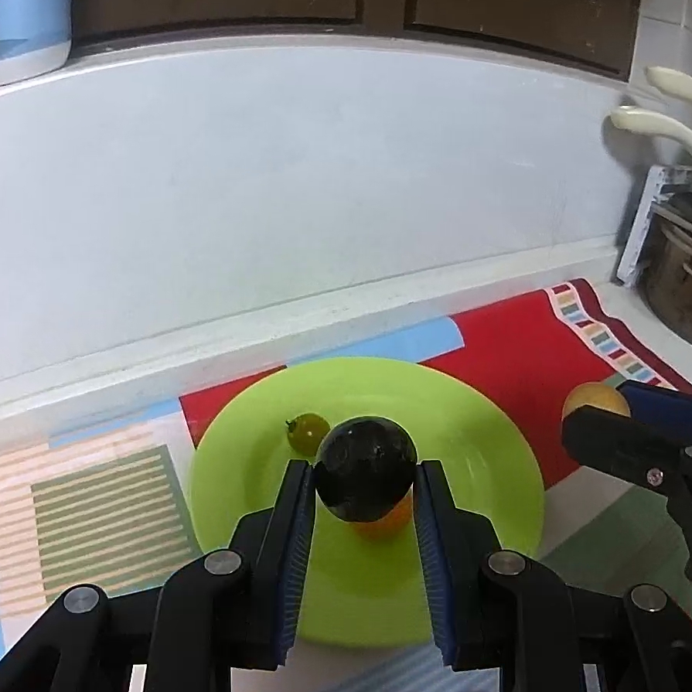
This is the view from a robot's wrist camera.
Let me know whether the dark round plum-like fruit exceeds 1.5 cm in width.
Yes
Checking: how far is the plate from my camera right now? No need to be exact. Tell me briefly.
The camera is 22 cm from the plate.
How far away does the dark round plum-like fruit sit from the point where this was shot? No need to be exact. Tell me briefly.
I'd estimate 11 cm.
